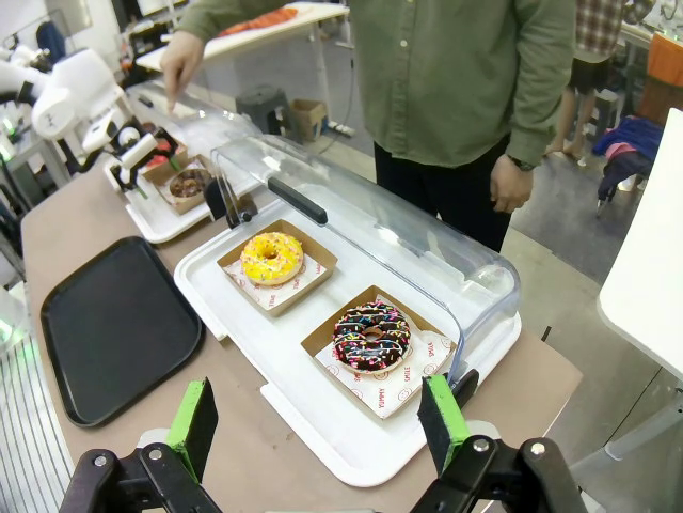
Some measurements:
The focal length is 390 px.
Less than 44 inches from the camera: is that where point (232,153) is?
Yes
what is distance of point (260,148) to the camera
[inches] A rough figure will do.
21
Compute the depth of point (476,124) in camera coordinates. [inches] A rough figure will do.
25
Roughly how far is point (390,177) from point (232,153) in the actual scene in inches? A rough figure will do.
20
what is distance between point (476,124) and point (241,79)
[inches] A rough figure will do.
116
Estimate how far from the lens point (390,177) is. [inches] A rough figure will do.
38
